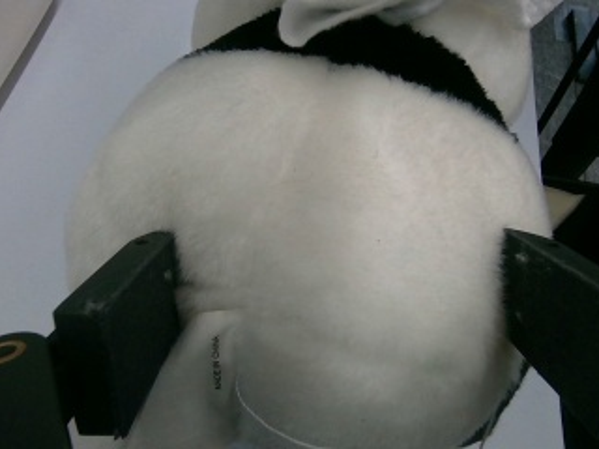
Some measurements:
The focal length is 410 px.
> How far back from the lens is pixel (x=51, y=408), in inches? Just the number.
1.9
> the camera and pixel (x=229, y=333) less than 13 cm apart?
Yes.
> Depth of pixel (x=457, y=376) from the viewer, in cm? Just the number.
8.4
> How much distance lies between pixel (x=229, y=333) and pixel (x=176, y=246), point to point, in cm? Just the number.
2.3
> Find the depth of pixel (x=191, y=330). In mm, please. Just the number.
85
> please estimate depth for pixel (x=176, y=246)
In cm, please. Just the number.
9.0
